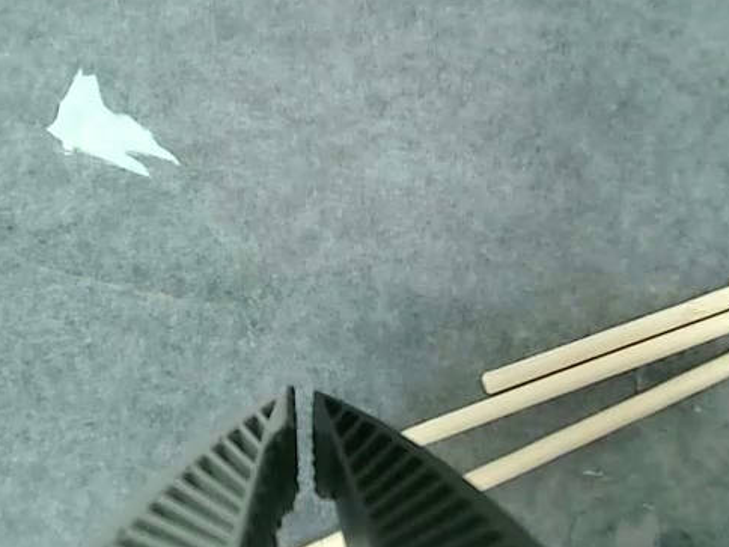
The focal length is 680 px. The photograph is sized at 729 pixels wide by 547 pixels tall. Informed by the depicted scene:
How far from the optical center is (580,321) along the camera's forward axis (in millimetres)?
187

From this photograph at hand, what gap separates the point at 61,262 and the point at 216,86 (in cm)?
6.0

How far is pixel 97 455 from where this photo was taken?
174 mm

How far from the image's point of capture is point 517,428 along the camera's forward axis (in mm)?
183

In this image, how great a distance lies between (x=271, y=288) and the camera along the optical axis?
0.179m

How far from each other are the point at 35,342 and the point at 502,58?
0.144 meters

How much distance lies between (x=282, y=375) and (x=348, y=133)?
0.066 m

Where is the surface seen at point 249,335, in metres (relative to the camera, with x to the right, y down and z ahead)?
(-0.030, 0.016, 0.179)

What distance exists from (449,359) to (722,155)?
9.4 cm

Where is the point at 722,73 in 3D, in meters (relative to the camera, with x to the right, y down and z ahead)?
(0.098, -0.055, 0.193)

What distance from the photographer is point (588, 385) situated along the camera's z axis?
0.605 feet

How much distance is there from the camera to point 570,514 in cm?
18.3

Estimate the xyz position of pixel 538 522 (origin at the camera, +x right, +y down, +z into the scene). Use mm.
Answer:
(46, 66, 183)

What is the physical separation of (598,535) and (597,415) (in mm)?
32

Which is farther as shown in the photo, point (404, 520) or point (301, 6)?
point (301, 6)

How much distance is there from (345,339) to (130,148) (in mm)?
75

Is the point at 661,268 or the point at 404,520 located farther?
the point at 661,268

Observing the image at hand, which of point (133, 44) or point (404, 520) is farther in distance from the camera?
point (133, 44)

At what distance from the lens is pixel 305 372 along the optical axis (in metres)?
0.181

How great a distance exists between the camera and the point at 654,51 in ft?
0.629

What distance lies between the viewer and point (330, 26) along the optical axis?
0.179 metres
